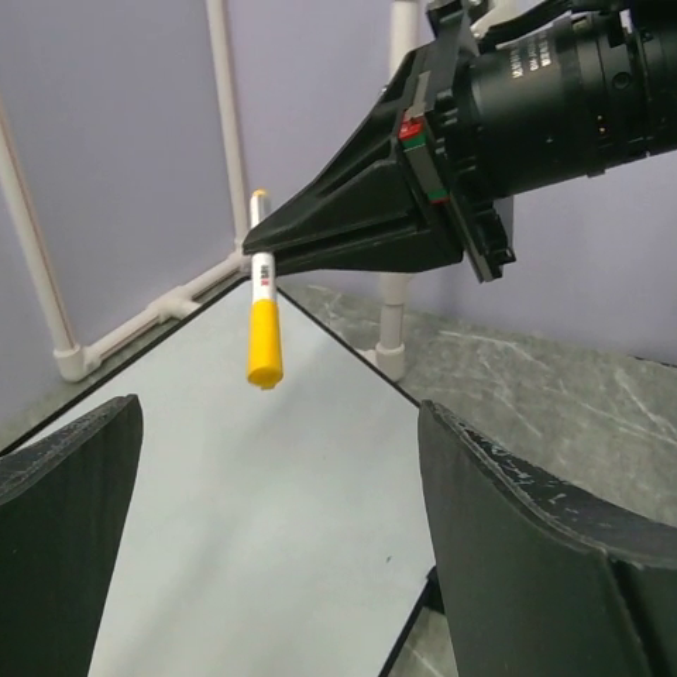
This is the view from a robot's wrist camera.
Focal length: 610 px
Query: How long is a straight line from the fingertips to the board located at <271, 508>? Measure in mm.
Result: around 329 millimetres
